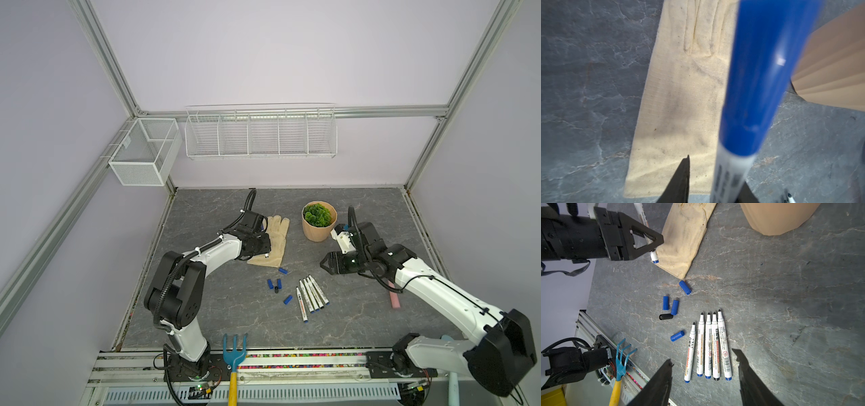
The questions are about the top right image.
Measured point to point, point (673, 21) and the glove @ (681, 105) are 85 millimetres apart.
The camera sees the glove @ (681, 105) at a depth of 131 millimetres.
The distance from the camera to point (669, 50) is 124 millimetres.
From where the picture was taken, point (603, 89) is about 114 millimetres away.
